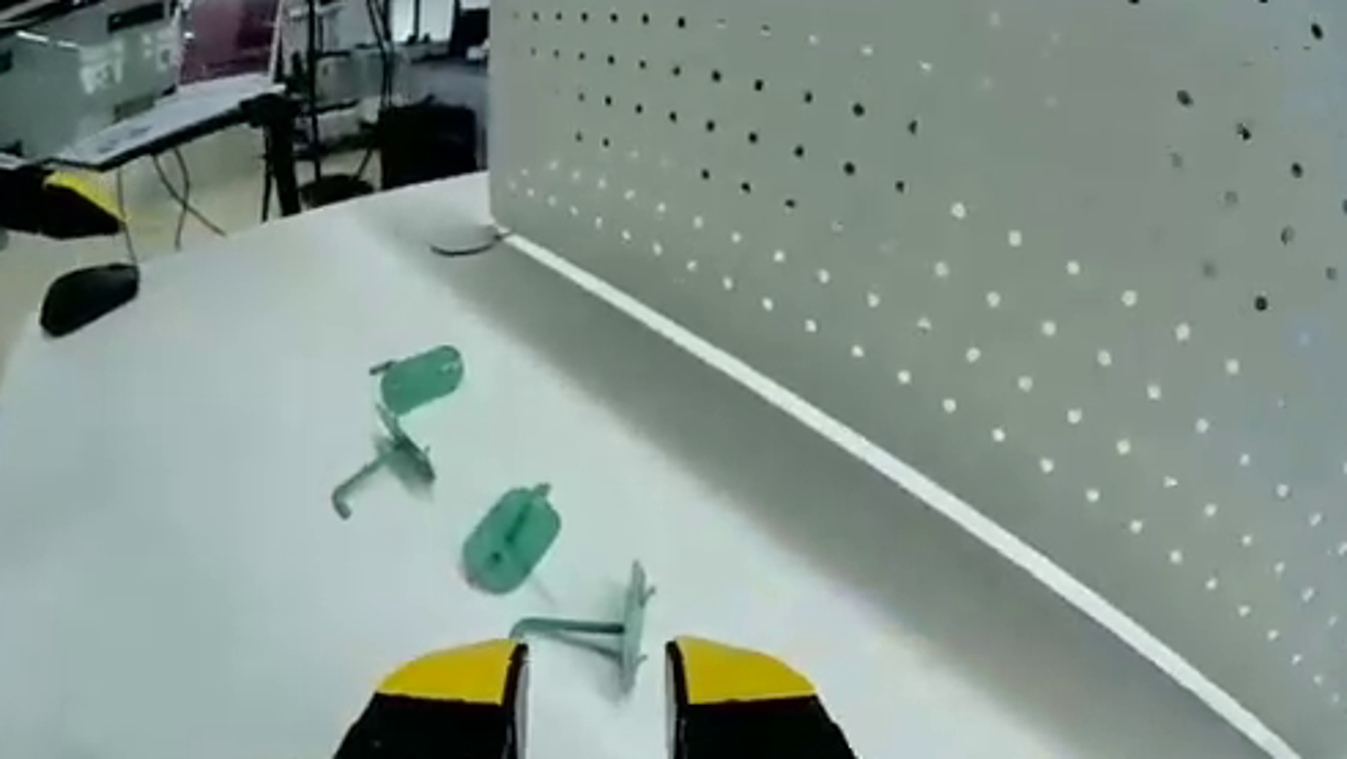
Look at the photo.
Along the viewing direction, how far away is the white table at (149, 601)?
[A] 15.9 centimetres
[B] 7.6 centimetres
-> [A] 15.9 centimetres
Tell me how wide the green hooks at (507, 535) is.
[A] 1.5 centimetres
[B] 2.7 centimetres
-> [B] 2.7 centimetres
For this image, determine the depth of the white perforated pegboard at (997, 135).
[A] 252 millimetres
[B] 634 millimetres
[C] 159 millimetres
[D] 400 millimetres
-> [C] 159 millimetres
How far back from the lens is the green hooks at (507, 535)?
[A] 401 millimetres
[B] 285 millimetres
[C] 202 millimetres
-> [C] 202 millimetres
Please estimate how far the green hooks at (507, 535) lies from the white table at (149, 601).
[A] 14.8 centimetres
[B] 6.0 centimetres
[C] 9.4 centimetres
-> [A] 14.8 centimetres
